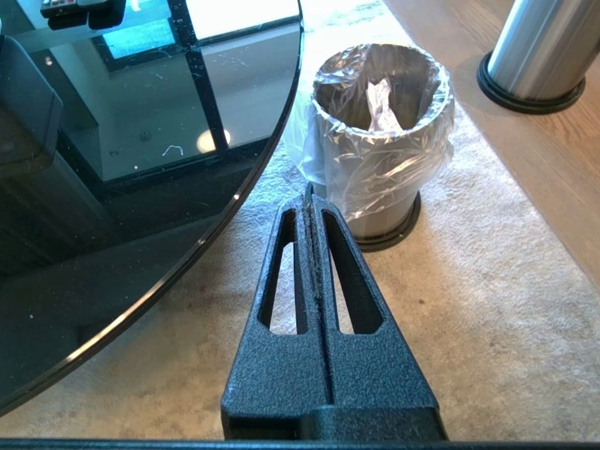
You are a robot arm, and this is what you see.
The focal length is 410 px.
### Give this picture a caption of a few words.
Gripper facing a lined trash bin

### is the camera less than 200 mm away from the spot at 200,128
no

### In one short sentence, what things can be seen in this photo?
A shiny round table, a lined metal bin, a second metal cylinder, a rug, a wooden floor and a black gripper.

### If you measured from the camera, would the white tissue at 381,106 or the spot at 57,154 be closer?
the spot at 57,154

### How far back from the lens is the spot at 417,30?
1122 mm

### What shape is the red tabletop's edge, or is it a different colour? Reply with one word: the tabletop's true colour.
Black

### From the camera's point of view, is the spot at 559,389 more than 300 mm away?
yes

